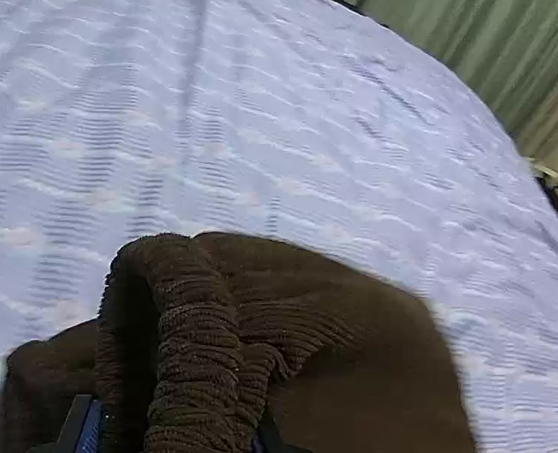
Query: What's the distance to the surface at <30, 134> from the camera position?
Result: 34.4 cm
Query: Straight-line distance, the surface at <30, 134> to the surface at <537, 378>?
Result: 58.6 cm
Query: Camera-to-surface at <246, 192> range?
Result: 40.8 cm
